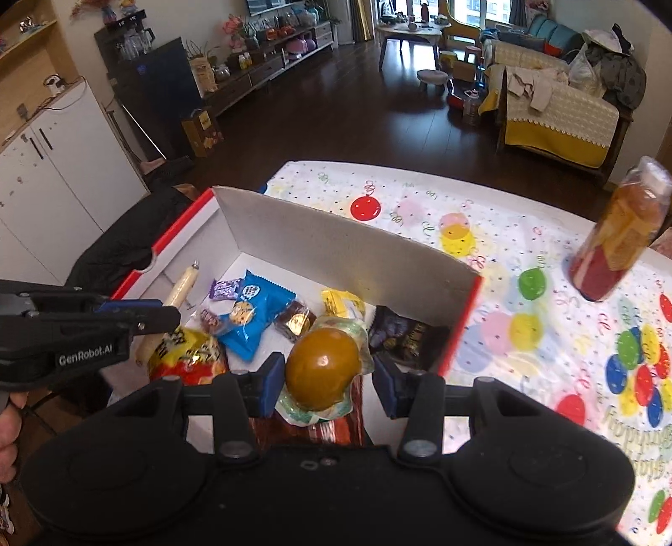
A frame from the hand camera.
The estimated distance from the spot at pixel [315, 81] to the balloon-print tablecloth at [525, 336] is 3126 millimeters.
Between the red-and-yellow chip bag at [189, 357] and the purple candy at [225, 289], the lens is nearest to the red-and-yellow chip bag.
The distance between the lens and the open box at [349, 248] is 277 millimeters.
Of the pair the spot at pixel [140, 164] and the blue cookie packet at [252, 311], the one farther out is the spot at pixel [140, 164].
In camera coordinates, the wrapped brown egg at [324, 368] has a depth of 137 millimeters.
